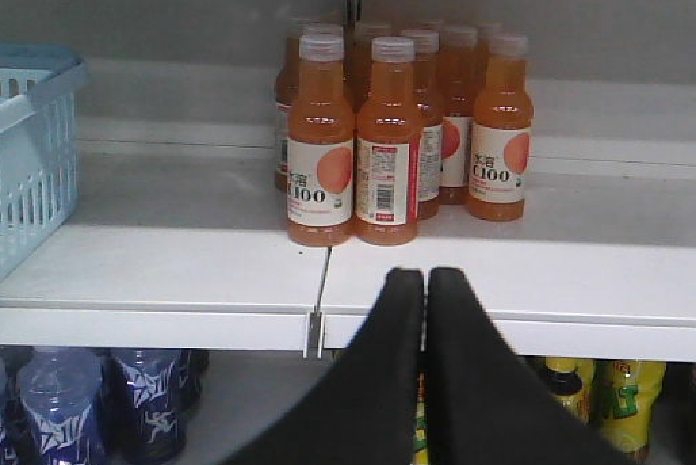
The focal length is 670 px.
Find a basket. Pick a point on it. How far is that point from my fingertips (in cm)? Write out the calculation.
Where the fingertips would meet: pixel (425, 317), depth ≈ 12.0 cm
Basket: pixel (50, 76), depth ≈ 57.5 cm
Forward = object depth - fingertip depth = 57.5 - 12.0 = 45.5 cm
Right of the fingertips ≈ -31.9 cm
Down from the fingertips ≈ -9.3 cm
Total distance = √(forward² + right² + down²) = √(45.5² + (-31.9)² + (-9.3)²) = 56.3 cm
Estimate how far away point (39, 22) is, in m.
0.800
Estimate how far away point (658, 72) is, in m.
0.854
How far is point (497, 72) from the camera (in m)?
0.694
